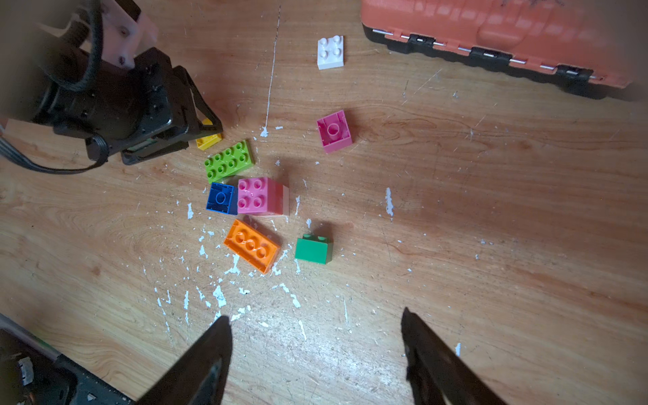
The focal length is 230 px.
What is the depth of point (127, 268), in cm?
31.7
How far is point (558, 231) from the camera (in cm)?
20.3
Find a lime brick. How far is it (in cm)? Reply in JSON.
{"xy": [229, 160], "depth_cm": 29.0}
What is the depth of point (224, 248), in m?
0.284
